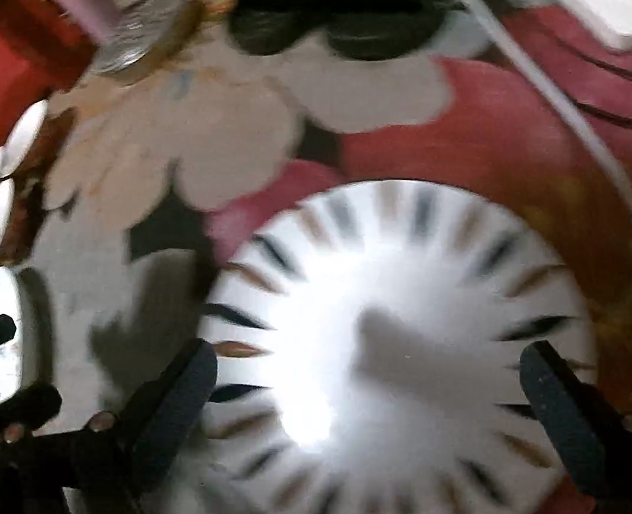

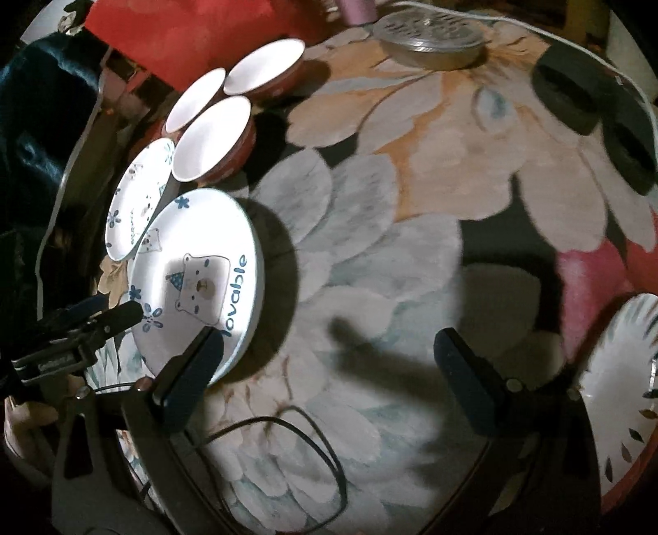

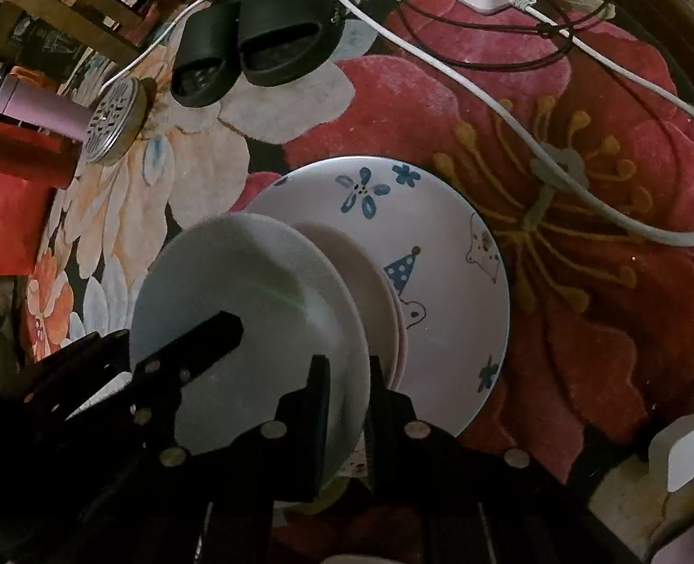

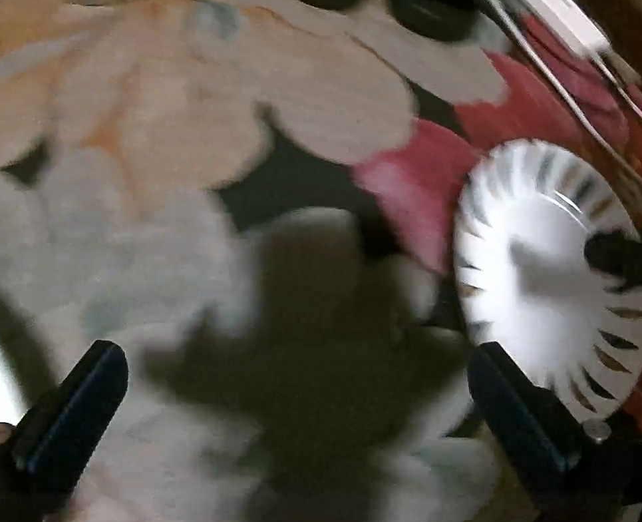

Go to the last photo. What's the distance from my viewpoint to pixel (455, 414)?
The camera is separated from pixel (455, 414) by 0.222 meters.
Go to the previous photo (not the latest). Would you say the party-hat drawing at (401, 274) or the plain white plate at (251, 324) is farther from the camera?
For the party-hat drawing at (401, 274) versus the plain white plate at (251, 324), the deeper object is the party-hat drawing.
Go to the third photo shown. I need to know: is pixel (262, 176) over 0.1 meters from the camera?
yes
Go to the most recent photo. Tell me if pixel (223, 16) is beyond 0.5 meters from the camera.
no
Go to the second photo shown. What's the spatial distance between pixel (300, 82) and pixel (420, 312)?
Between pixel (300, 82) and pixel (420, 312), the distance is 0.293 meters.
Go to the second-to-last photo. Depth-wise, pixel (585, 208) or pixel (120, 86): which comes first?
Of pixel (585, 208) and pixel (120, 86), the one in front from the camera's view is pixel (585, 208).
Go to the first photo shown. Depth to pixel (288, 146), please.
The picture puts pixel (288, 146) at a depth of 0.247 meters.
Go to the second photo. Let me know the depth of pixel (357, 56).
Pixel (357, 56) is at a depth of 0.243 meters.
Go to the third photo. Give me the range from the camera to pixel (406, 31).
The camera's distance to pixel (406, 31) comes out to 0.232 meters.
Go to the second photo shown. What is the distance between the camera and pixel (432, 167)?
The z-distance from the camera to pixel (432, 167) is 0.181 meters.
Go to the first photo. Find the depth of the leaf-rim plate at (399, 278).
The leaf-rim plate at (399, 278) sits 0.187 meters from the camera.
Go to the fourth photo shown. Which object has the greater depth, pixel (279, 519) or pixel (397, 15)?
Comparing pixel (397, 15) and pixel (279, 519), the more distant object is pixel (397, 15).
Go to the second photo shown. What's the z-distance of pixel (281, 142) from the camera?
The distance from the camera to pixel (281, 142) is 0.239 meters.
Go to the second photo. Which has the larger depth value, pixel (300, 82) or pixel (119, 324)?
Between pixel (300, 82) and pixel (119, 324), the one lying at greater depth is pixel (300, 82).
